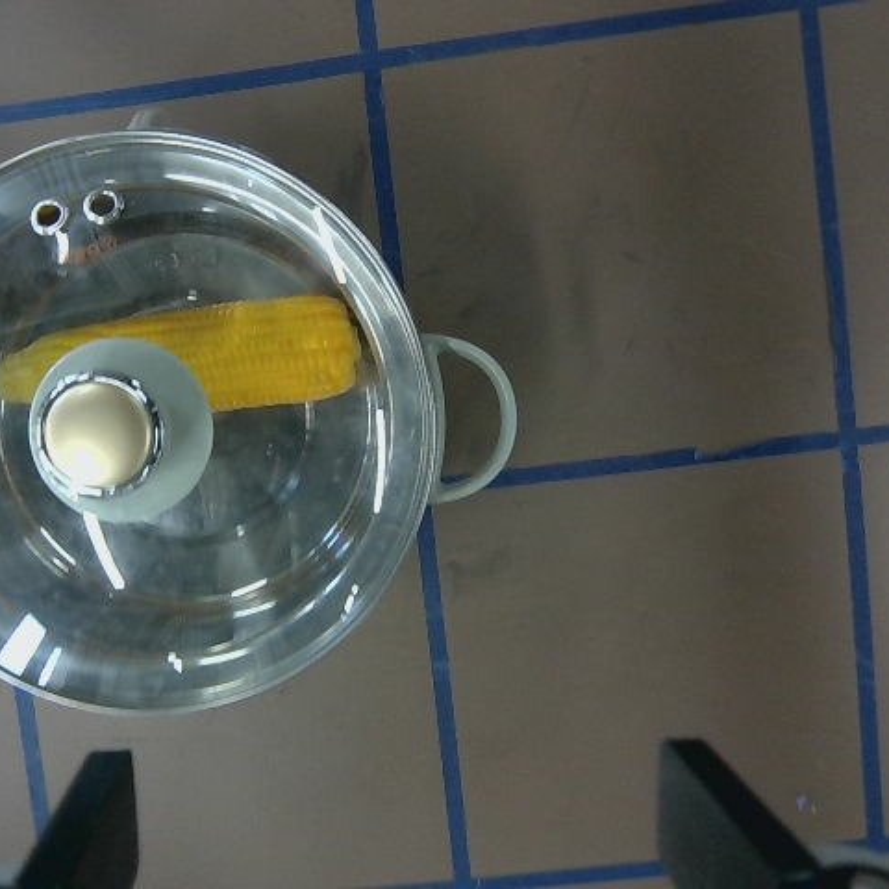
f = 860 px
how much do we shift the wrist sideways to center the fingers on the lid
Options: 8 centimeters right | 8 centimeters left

8 centimeters left

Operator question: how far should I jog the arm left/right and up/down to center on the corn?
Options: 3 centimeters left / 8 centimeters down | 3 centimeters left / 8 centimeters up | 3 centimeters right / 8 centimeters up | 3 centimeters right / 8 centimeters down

3 centimeters left / 8 centimeters up

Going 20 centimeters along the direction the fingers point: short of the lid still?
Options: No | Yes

No

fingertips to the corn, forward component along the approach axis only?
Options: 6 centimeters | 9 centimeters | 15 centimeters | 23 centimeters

23 centimeters

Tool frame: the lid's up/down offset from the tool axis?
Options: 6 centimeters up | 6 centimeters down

6 centimeters up

